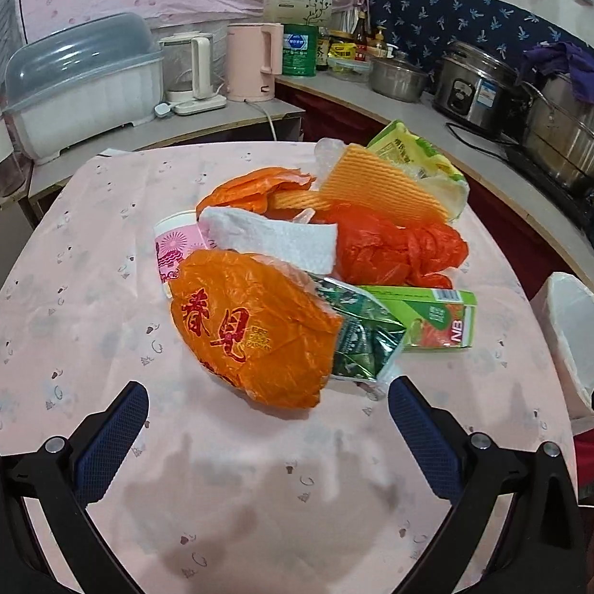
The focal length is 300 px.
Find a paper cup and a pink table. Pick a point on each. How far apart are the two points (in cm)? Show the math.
Paper cup: pixel (168, 252), depth ~ 25.8 cm
Pink table: pixel (82, 319), depth ~ 24.7 cm
Offset across the image ~ 10.9 cm
Depth offset = 25.8 - 24.7 = 1.1 cm
Total distance = sqrt(offset across the image**2 + depth offset**2) = sqrt(10.9**2 + 1.1**2) = 11.0 cm
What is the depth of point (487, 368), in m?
0.22
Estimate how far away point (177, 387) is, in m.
0.21
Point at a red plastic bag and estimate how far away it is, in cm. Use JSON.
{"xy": [398, 246], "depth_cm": 24.4}
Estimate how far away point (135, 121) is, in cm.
58.4
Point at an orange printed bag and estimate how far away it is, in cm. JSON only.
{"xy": [250, 332], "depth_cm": 18.4}
